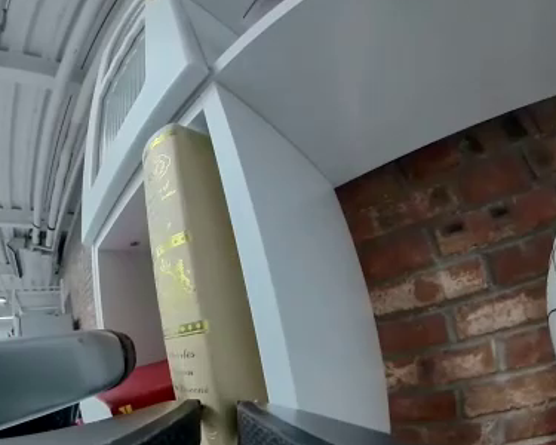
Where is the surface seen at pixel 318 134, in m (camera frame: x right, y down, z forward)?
(0.042, -0.091, 0.240)

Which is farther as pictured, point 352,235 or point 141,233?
point 352,235

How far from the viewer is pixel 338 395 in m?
0.123

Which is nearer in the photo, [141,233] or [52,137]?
[141,233]

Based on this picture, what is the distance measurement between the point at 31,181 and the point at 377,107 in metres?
2.946

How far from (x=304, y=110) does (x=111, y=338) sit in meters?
0.220

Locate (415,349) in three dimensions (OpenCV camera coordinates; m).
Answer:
(0.215, 0.169, 0.287)

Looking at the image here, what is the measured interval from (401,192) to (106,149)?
1.481 ft

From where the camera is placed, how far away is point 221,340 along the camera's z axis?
9.9 centimetres

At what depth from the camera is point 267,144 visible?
0.571ft

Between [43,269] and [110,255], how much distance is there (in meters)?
3.899

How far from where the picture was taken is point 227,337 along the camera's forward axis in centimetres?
10.1

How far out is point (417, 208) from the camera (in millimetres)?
340

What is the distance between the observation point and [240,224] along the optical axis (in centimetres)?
11.7

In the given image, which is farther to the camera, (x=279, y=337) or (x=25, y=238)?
(x=25, y=238)

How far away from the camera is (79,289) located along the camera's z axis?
1.452 meters

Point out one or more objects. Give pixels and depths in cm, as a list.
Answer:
- thick cream book (189, 289): 10.4 cm

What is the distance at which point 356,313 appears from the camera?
0.203 metres
